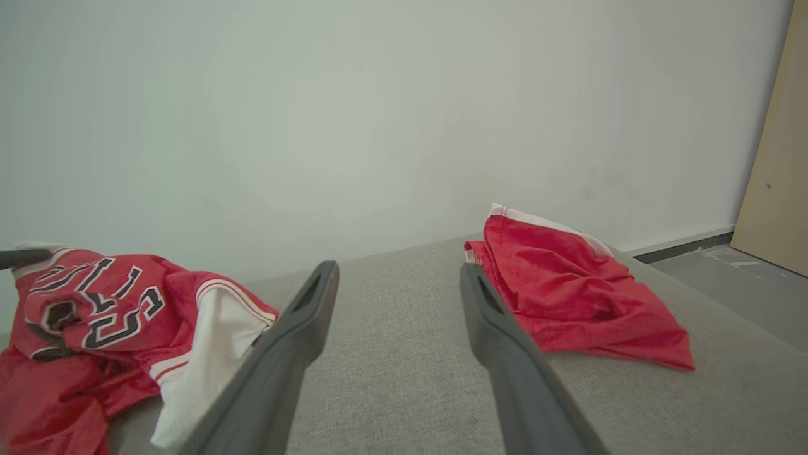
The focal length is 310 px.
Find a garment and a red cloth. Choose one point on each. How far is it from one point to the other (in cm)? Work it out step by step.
Garment: at (108, 316), depth ≈ 23.7 cm
Red cloth: at (568, 297), depth ≈ 24.6 cm
Difference in the image plane ≈ 36.1 cm
Depth difference = 24.6 - 23.7 = 0.9 cm
Straight-line distance = √(difference in the image plane² + depth difference²) = √(36.1² + 0.9²) = 36.1 cm
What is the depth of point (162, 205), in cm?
64.4
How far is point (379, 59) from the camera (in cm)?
60.0
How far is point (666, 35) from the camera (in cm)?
64.6
